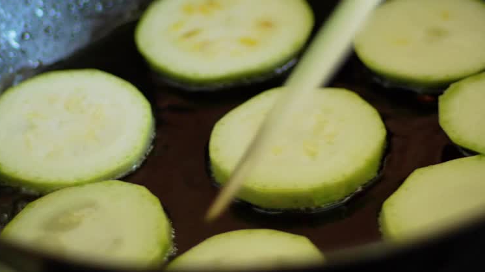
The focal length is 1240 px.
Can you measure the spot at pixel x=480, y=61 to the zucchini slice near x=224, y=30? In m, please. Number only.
0.084
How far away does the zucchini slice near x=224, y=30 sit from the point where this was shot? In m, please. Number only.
0.401
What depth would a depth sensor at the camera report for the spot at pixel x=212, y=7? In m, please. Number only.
0.408
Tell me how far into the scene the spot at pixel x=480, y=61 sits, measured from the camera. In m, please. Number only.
0.380
